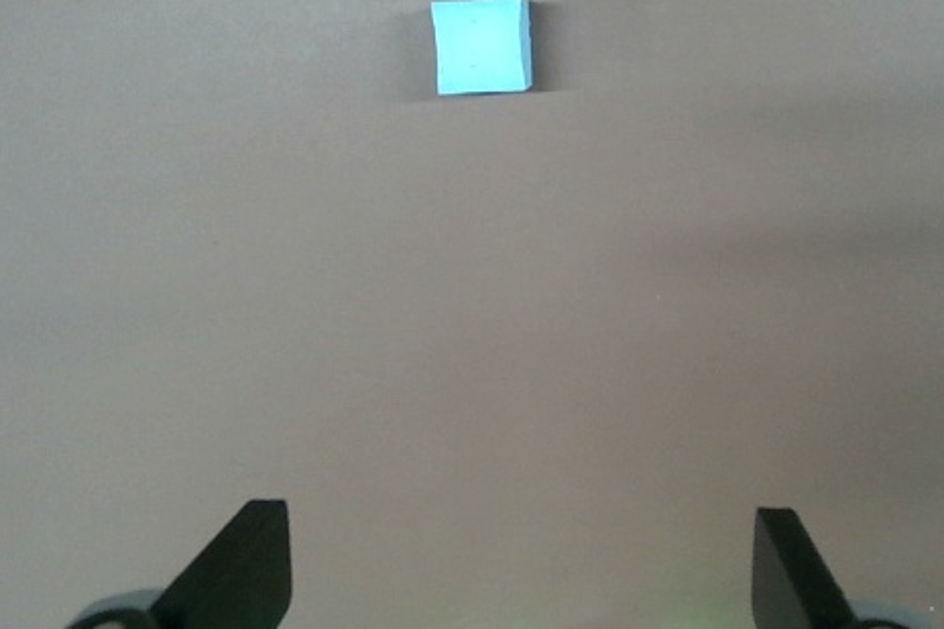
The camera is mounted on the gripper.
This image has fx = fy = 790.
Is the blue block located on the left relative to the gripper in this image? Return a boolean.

true

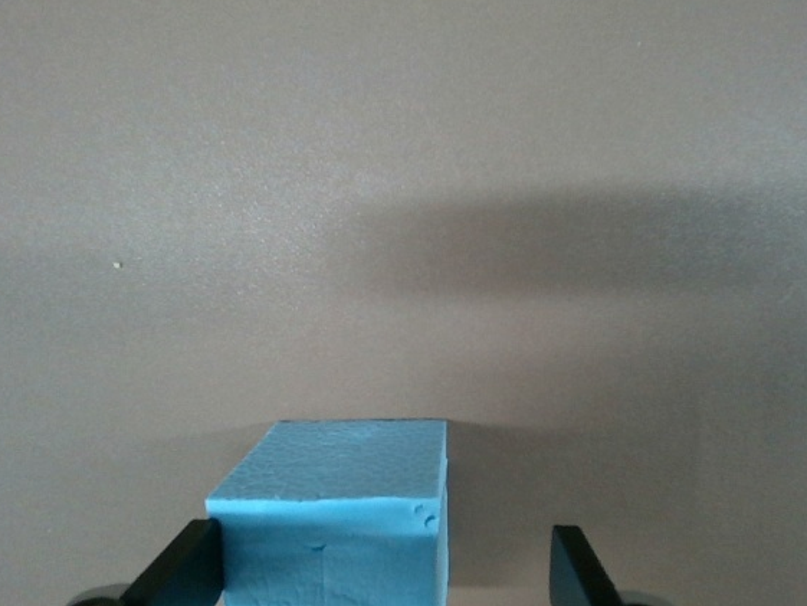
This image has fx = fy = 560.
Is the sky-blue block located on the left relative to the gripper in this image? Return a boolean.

true

